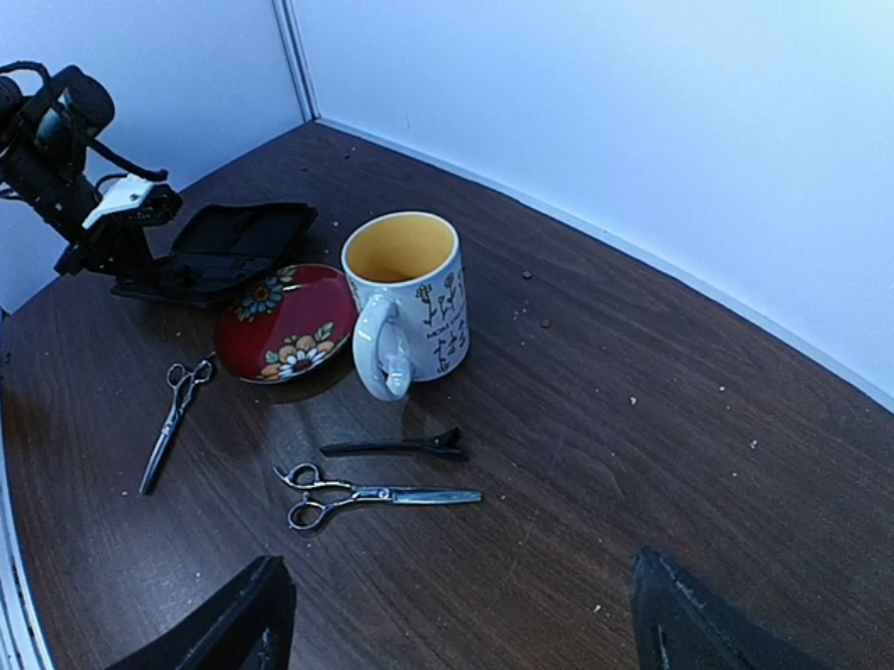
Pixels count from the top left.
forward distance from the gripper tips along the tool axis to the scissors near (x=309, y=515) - 7.3 inches
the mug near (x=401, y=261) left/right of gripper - left
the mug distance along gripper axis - 12.4 inches
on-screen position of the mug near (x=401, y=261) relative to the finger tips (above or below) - above
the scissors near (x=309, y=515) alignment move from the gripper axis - left by 4.5 inches, then down by 6.9 inches
